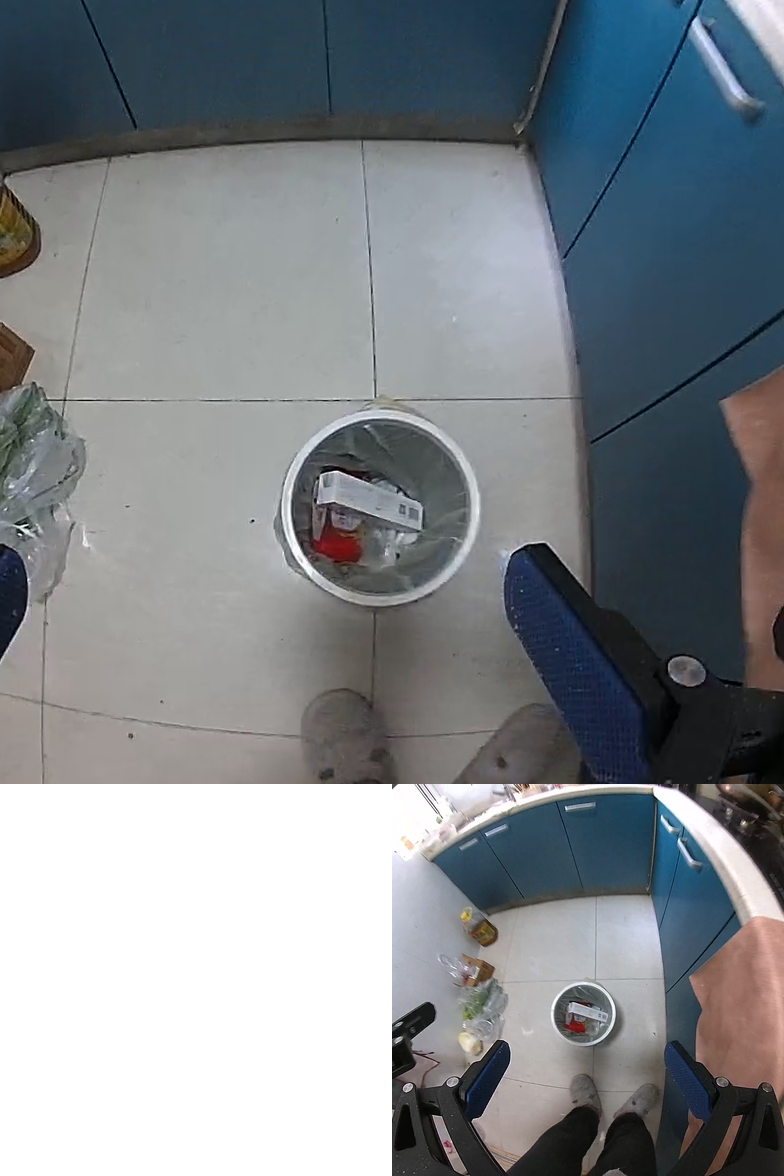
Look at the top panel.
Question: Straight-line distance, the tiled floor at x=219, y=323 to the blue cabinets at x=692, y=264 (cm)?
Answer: 81.5 centimetres

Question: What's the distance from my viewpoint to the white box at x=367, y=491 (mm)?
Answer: Estimated at 824 millimetres.

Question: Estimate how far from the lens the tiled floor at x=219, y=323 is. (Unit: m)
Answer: Approximately 1.051 metres.

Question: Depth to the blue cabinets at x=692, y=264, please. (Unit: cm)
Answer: It's roughly 60.2 centimetres from the lens.

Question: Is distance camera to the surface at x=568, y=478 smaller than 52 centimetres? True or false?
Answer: False

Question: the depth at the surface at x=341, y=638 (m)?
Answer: I'd say 0.900 metres.

